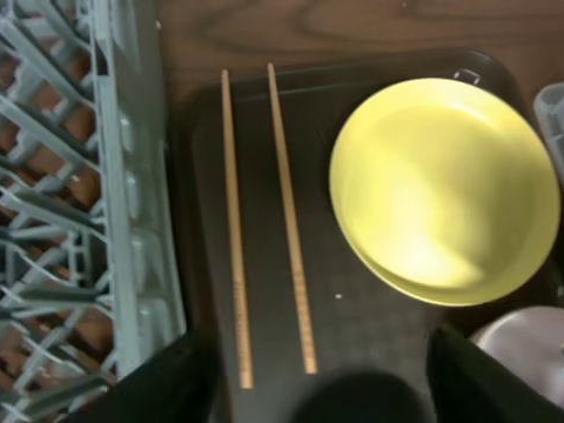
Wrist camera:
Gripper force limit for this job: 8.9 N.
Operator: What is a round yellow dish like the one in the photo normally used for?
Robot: It is normally used for holding or serving food.
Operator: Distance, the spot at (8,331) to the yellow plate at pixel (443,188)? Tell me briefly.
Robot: About 33.1 cm, straight-line.
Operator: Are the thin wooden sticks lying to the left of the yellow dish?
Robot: Yes, the thin wooden sticks are to the left of the yellow dish.
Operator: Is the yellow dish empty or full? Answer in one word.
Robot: Empty
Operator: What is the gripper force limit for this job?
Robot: The gripper force limit is 8.9 N.
